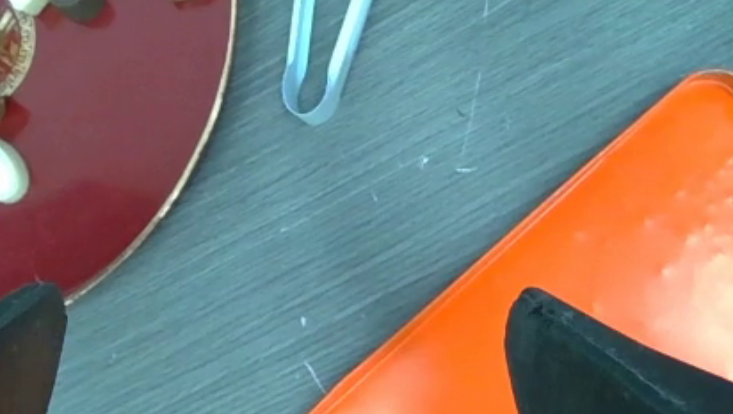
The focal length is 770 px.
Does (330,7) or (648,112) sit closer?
(648,112)

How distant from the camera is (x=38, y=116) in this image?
0.367 metres

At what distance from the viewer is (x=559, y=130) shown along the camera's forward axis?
1.076 ft

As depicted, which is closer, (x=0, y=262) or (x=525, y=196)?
(x=525, y=196)

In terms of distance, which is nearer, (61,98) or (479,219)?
(479,219)

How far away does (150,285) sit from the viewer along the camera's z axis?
0.351m

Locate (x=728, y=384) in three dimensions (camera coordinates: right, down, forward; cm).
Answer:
(4.5, 2.2, 10.0)

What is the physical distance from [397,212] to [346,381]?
0.075 metres

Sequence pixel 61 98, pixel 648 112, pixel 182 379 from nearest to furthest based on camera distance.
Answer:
1. pixel 648 112
2. pixel 182 379
3. pixel 61 98

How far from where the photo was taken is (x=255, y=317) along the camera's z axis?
0.341 meters

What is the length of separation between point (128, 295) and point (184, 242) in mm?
37

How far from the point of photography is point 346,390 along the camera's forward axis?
328 mm

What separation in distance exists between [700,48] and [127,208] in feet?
0.840

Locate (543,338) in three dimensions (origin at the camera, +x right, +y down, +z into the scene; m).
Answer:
(0.029, 0.022, 0.132)

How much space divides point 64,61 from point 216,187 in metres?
0.103

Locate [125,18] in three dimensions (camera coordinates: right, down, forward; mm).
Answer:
(-117, -92, 365)

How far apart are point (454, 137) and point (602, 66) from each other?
0.218 ft

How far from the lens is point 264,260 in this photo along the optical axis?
343 mm

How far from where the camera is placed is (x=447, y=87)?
1.108 feet

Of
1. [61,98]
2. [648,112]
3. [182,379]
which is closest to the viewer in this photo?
[648,112]

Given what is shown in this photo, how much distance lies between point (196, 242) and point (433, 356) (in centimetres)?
11.8

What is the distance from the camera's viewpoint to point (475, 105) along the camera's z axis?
335 millimetres

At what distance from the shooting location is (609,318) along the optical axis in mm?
316
